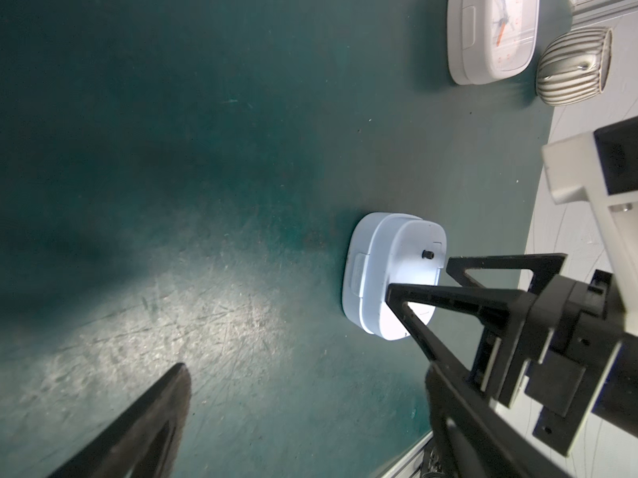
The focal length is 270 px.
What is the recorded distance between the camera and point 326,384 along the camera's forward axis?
221 millimetres

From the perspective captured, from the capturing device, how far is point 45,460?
10.7cm

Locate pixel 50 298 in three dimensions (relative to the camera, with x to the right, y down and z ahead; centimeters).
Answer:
(-10.3, 2.1, 9.9)

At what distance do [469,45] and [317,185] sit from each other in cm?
19.6

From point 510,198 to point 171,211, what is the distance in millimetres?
521

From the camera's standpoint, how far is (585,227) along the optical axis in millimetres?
569

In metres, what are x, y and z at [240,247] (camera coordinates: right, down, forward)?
(-0.044, 0.004, 0.148)

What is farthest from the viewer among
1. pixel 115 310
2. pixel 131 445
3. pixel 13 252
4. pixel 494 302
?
pixel 494 302

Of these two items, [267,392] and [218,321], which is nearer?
[218,321]

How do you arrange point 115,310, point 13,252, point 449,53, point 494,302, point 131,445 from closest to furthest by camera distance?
1. point 131,445
2. point 13,252
3. point 115,310
4. point 494,302
5. point 449,53

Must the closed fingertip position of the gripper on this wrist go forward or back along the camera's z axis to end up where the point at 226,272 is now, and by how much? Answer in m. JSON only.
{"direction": "forward", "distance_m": 0.049}

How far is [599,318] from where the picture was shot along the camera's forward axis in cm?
12.8

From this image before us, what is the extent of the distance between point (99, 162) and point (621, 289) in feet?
0.741

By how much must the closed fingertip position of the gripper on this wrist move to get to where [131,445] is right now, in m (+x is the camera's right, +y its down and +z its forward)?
(-0.041, -0.002, -0.033)

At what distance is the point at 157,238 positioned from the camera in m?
0.119

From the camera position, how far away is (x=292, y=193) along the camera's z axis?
6.49 inches

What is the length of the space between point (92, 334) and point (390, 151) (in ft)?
0.721

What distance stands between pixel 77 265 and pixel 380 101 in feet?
0.679

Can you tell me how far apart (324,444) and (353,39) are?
0.295 m

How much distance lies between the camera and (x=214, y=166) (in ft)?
0.427

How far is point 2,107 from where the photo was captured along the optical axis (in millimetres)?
82

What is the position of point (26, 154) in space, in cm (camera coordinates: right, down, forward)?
(-10.2, -2.7, 8.7)

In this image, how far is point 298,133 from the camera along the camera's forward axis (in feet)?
0.526

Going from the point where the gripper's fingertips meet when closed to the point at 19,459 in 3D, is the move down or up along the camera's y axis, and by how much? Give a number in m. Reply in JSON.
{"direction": "down", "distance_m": 0.033}

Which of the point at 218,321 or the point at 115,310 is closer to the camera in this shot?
the point at 115,310

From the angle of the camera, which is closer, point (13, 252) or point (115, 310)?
point (13, 252)

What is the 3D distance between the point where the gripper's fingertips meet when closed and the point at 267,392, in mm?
101
